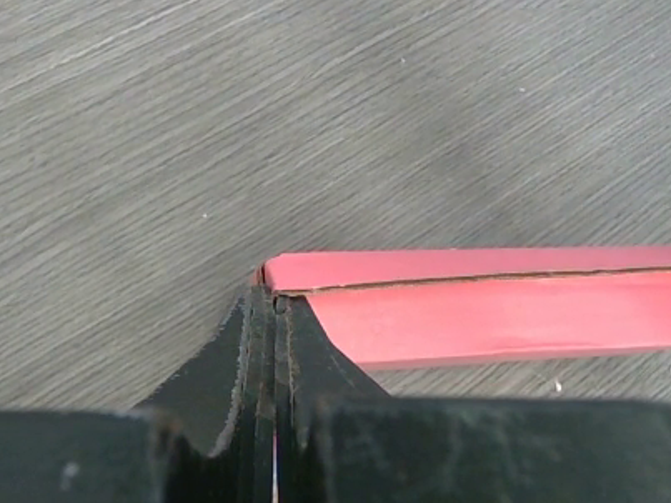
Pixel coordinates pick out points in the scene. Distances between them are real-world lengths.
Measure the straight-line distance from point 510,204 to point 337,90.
The distance is about 3.3 in.
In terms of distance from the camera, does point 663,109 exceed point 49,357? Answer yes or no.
yes
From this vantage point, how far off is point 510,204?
Approximately 10.5 in.
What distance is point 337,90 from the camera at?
About 10.3 in from the camera.
